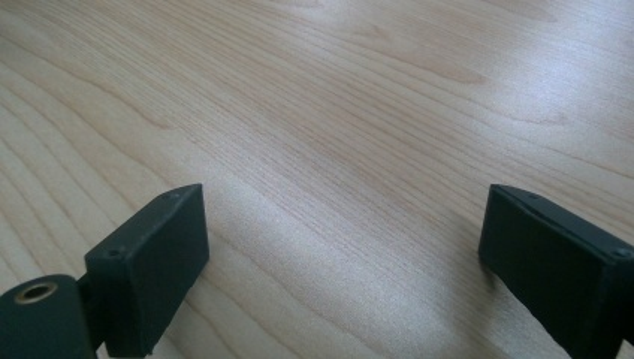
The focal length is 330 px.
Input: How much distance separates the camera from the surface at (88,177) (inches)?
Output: 4.4 inches
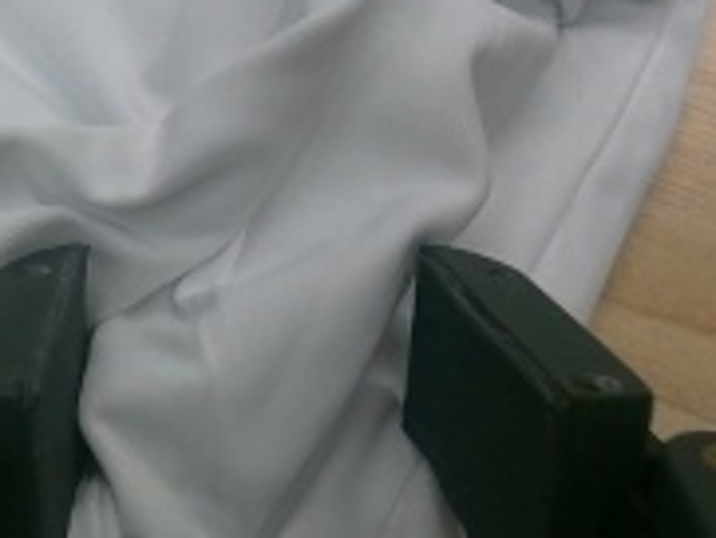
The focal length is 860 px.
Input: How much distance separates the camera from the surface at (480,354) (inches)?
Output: 3.3 inches
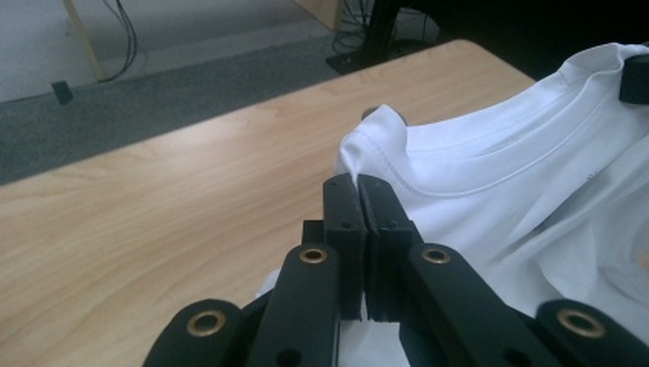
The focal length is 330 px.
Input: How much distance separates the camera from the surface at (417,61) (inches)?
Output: 17.3 inches
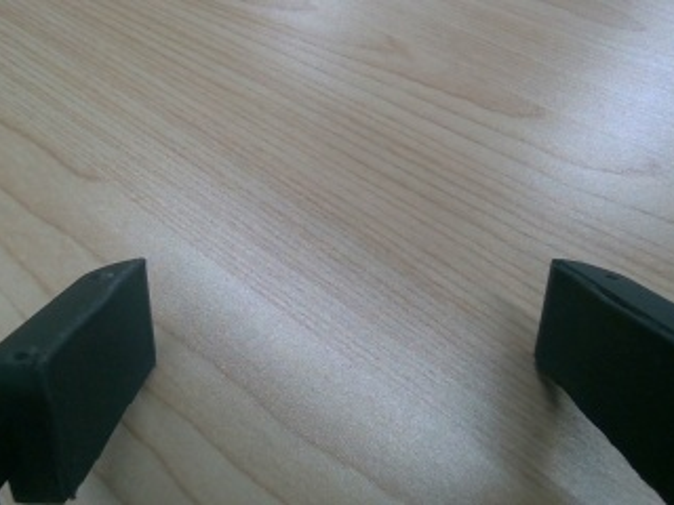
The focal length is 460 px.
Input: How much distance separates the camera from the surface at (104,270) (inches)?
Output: 3.1 inches
